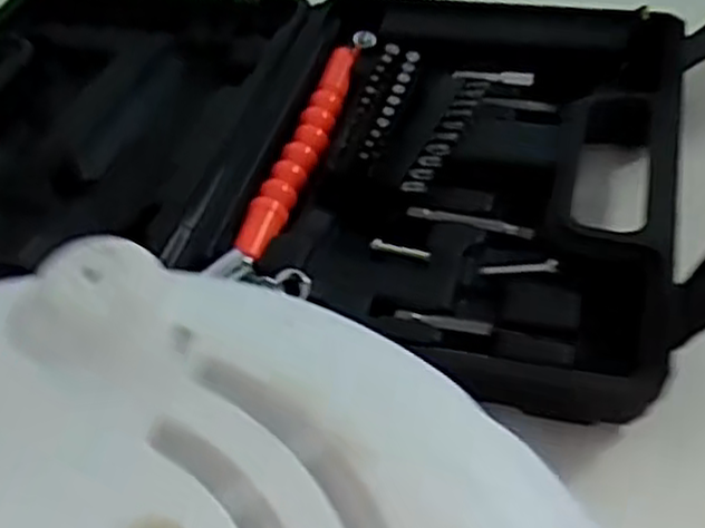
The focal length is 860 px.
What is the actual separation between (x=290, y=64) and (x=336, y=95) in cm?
2.8

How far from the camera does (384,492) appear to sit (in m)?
0.13

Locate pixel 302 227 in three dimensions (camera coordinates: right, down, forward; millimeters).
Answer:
(-19, -14, 332)

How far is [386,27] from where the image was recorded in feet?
1.34

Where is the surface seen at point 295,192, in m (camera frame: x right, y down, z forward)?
(-0.023, -0.029, 0.343)

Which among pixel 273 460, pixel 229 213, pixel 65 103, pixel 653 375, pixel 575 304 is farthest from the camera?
pixel 65 103

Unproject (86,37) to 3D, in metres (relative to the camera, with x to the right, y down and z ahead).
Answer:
(-0.137, -0.117, 0.443)

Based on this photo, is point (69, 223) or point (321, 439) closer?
point (321, 439)

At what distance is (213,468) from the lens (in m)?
0.14

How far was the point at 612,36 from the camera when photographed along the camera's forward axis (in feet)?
1.24

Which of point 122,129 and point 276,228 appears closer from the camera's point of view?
point 276,228

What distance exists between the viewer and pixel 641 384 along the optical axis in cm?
25.3

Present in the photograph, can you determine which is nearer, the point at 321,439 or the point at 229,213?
the point at 321,439

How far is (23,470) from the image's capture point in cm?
14.1

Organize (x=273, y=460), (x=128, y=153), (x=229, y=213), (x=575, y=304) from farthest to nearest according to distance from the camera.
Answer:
(x=128, y=153) → (x=229, y=213) → (x=575, y=304) → (x=273, y=460)

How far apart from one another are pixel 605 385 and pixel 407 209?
10.8 centimetres

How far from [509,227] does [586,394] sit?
0.280 ft

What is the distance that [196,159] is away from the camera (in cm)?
34.8

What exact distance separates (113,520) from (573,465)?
17.1 centimetres

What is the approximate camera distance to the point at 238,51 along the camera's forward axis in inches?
16.36

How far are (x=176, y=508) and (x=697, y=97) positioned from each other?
32.2cm

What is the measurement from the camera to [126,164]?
36.1 centimetres
